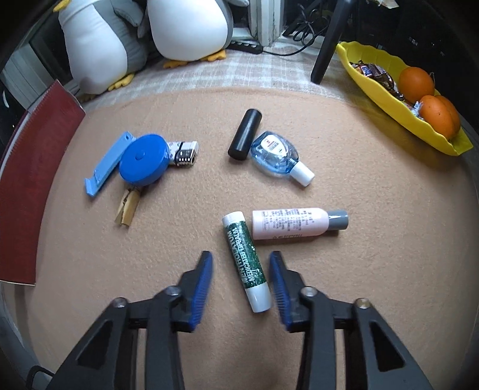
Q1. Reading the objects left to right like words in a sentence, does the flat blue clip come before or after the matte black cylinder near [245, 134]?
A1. before

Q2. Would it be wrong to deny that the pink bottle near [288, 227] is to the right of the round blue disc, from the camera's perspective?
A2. yes

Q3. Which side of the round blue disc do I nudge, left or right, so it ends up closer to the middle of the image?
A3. left

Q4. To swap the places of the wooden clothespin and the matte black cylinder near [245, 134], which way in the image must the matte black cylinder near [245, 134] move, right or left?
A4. left

